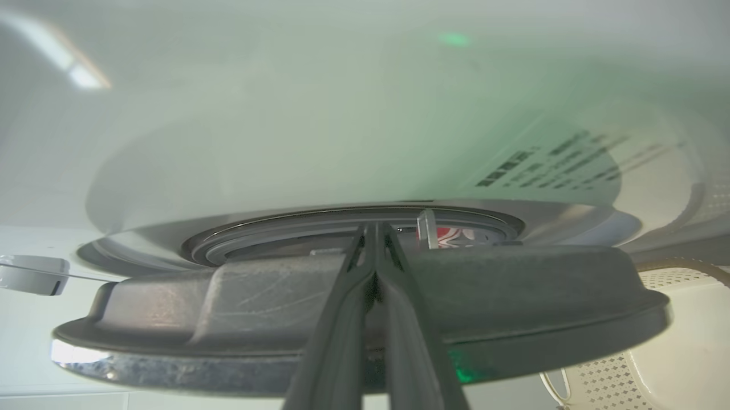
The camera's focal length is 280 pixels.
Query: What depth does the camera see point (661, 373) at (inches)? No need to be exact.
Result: 14 inches
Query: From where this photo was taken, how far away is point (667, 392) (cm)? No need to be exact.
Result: 35 centimetres
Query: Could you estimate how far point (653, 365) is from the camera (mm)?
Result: 374 millimetres
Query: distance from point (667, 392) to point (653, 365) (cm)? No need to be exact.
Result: 4 centimetres
